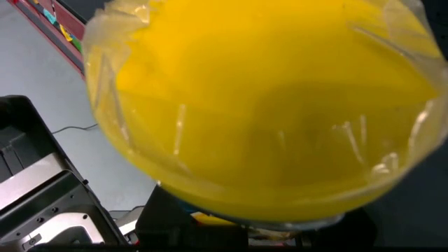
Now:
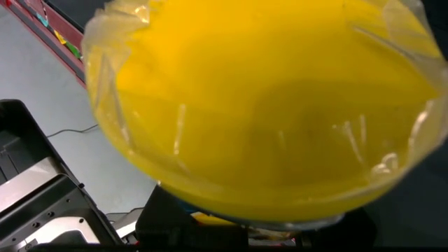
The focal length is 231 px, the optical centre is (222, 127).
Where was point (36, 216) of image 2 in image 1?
[40, 212]
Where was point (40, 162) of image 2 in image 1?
[45, 158]
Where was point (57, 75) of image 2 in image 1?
[62, 72]
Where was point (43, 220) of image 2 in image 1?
[47, 216]
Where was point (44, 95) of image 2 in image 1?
[49, 92]
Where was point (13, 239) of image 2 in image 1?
[17, 234]
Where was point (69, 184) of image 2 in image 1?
[73, 180]
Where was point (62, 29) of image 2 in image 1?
[70, 26]
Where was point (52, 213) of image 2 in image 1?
[56, 208]
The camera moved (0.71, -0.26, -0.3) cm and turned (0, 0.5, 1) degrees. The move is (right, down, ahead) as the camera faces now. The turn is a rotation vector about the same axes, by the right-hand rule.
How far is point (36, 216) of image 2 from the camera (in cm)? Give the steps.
Same point in image 1: (40, 212)
Lens distortion: small
Without the rotation = (40, 212) rotated by (0, -0.5, -1) degrees = (38, 216)
Disparity in x = 38 − 36 = 2 px, too small to triangulate
Estimated depth ≈ 42.6 cm
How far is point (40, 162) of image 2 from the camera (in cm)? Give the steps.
Same point in image 1: (45, 158)
Lens distortion: small
Without the rotation = (45, 158) rotated by (0, -0.5, -1) degrees = (42, 161)
Disparity in x = 42 − 40 = 2 px, too small to triangulate
Estimated depth ≈ 46.0 cm
